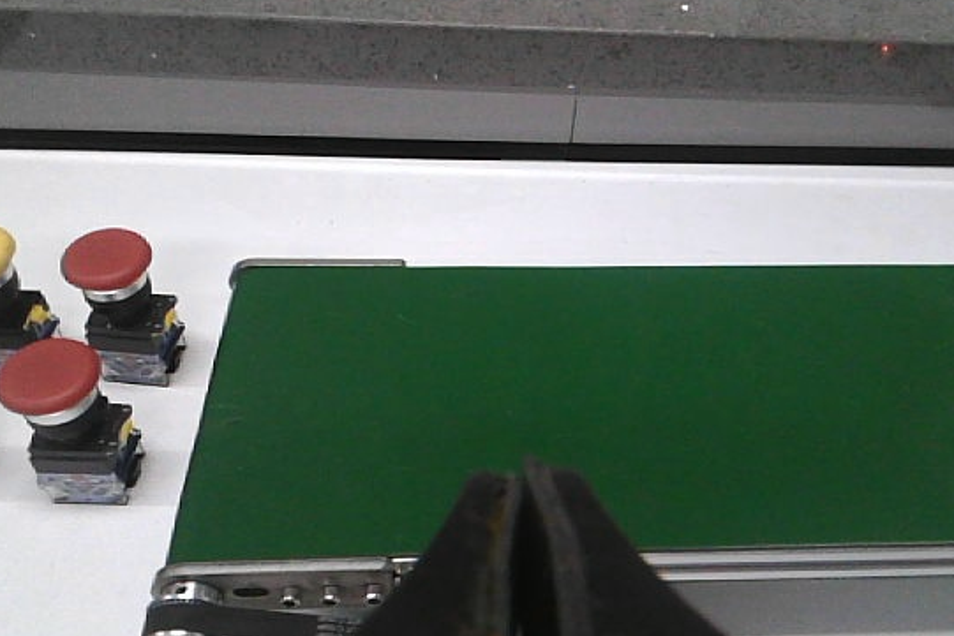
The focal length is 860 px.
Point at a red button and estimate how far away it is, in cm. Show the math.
Pixel: (104, 261)
Edges: (62, 258), (150, 258)
Size in pixels = 150 - 62 = 88 px
Physical size ≈ 3.7 cm
Distance = focal length * physical size / size in pixels = 860 * 3.7 / 88 = 36.2 cm
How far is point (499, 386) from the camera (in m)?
0.358
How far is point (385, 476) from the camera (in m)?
0.325
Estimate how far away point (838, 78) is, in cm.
54.2
